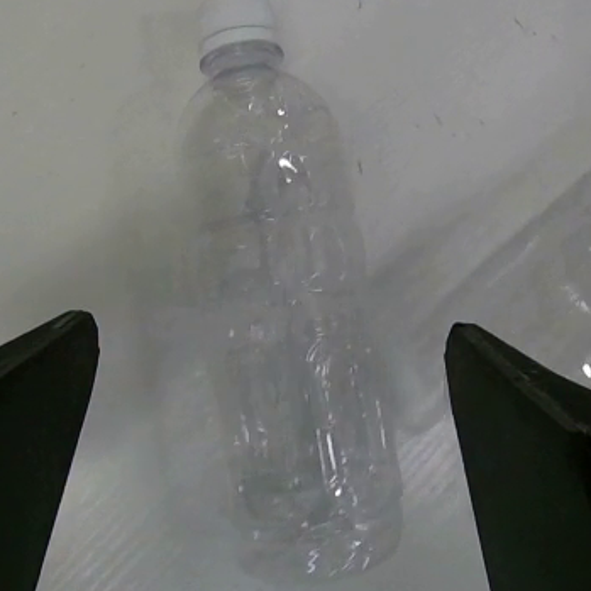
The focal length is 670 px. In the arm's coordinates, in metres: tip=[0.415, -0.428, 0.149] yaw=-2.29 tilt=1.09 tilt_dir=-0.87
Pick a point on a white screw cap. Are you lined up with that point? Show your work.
White screw cap: at (236, 16)
Where the gripper would land if lowered straight down: (198, 355)
Gap right in the picture ≈ 0.003 m
Gap up in the picture ≈ 0.122 m
Picture right, in the arm's axes = (cos(yaw), sin(yaw)) = (cos(-2.29), sin(-2.29)) = (-0.659, -0.752)
Picture up, in the arm's axes = (-sin(yaw), cos(yaw)) = (0.752, -0.659)
Move = gap right × picture right + gap up × picture up = 0.003 × (-0.659, -0.752) + 0.122 × (0.752, -0.659) = (0.090, -0.083) m
Target = tip + move = (0.415, -0.428) + (0.090, -0.083) = (0.505, -0.511) m
Length of the move = √(0.090² + (-0.083)²) = 0.122 m
Lined up (within 0.02 m)? 0.122 ≥ 0.02, so no
